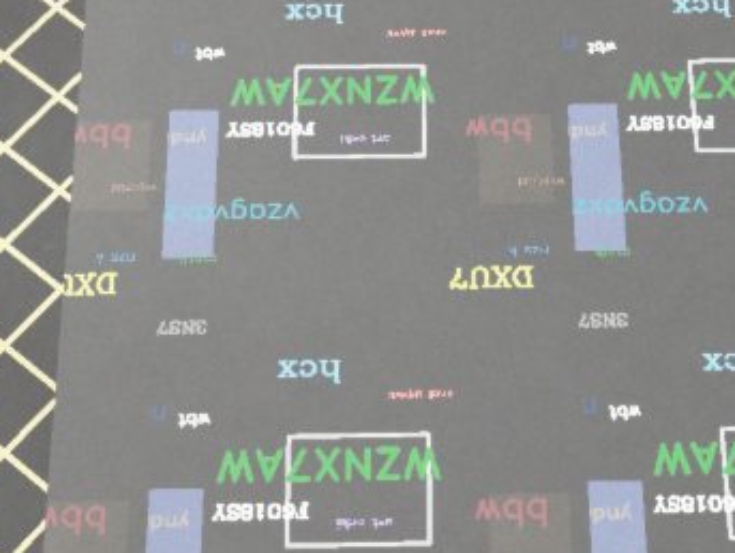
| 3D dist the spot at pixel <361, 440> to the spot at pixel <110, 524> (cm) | 5 |
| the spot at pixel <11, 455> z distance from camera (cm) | 44 |
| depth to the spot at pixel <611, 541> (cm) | 39 |
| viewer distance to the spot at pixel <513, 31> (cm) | 44 |
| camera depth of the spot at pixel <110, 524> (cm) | 40 |
